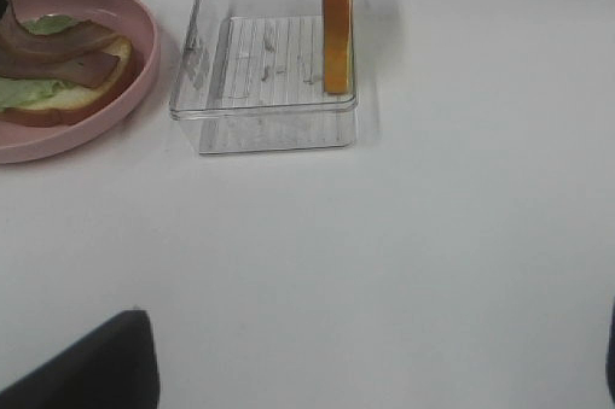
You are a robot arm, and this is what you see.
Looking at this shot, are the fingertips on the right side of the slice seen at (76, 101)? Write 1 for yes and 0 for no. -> 1
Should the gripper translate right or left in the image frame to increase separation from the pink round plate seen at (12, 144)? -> Right.
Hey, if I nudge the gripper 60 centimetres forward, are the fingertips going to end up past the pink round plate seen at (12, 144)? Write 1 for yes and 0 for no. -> 1
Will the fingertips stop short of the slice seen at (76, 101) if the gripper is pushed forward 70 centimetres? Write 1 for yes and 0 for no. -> 0
